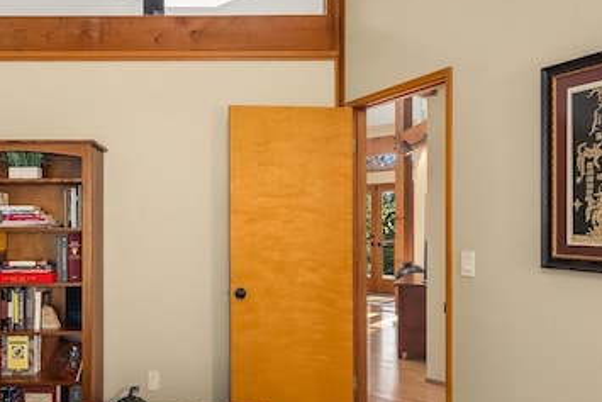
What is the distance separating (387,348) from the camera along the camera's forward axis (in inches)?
219

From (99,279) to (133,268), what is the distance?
0.76 ft

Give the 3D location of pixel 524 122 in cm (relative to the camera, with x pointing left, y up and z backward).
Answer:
(-96, 34, -240)

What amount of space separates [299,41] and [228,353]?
2.07 metres

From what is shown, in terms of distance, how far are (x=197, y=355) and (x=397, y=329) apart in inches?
104

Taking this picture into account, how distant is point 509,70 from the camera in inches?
96.7

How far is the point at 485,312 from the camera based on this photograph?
2543 mm

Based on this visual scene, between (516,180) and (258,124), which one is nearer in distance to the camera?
(516,180)

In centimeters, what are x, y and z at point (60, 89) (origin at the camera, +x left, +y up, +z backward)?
(156, 72, -313)

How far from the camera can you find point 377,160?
981 cm

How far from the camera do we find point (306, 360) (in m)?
3.20

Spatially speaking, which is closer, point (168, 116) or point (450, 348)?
point (450, 348)

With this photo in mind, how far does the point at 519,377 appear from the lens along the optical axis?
7.85 ft

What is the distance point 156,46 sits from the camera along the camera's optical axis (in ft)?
10.6

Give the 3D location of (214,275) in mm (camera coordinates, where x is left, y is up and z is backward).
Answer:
(572, -484, -3275)

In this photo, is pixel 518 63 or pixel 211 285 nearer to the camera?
pixel 518 63

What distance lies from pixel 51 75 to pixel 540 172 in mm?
2809

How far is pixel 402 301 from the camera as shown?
5281mm

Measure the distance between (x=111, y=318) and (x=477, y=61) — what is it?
8.39 ft

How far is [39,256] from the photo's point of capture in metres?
3.06

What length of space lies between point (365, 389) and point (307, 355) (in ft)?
1.57
